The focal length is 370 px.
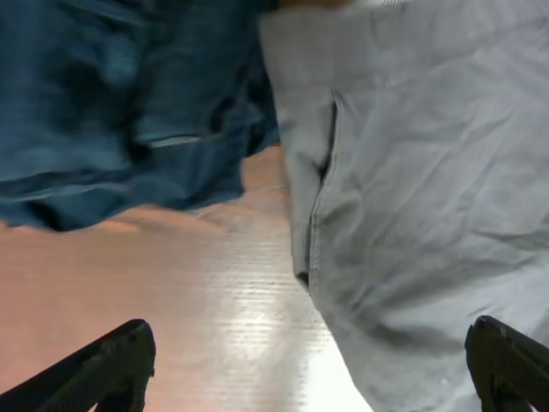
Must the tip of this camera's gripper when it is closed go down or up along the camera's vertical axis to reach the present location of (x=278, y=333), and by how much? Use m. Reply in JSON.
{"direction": "down", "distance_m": 0.065}

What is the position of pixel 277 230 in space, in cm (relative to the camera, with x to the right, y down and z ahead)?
(0.3, 1.8, 27.4)

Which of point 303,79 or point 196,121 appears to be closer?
point 196,121

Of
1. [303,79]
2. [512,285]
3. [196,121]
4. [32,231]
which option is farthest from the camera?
[32,231]

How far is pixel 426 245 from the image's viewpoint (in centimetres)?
26.6

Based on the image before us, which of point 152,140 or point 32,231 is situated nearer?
point 152,140

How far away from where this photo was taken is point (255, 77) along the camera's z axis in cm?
21.0

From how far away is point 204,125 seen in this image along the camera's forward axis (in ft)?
0.585

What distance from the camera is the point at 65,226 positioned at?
243 mm

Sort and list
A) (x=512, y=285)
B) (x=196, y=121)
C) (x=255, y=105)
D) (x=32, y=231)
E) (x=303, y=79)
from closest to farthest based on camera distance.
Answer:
(x=196, y=121)
(x=255, y=105)
(x=303, y=79)
(x=512, y=285)
(x=32, y=231)

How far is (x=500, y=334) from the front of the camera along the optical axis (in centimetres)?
7.6

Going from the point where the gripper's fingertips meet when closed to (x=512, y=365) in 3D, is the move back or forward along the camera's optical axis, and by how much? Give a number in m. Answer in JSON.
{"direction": "back", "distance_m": 0.027}

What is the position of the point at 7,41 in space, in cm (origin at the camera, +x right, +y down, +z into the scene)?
(-12.4, -7.7, 18.5)

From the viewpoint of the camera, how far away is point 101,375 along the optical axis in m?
0.079

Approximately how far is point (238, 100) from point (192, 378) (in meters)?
0.222

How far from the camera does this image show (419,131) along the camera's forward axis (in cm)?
25.3

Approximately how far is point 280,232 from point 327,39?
136 mm

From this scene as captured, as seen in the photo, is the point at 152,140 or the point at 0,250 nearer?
the point at 152,140

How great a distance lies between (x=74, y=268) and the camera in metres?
0.290

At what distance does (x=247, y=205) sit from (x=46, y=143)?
0.133m

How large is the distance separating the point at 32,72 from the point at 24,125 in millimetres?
27

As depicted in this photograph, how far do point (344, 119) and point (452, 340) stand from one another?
0.183 m

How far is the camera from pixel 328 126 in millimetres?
250

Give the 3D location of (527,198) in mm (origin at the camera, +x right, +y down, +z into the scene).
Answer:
(188, -6, 257)

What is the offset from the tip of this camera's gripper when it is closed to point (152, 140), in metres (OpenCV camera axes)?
(-0.066, -0.065, 0.089)

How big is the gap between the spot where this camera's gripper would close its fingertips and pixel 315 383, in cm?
22.7

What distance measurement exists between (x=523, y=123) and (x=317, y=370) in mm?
242
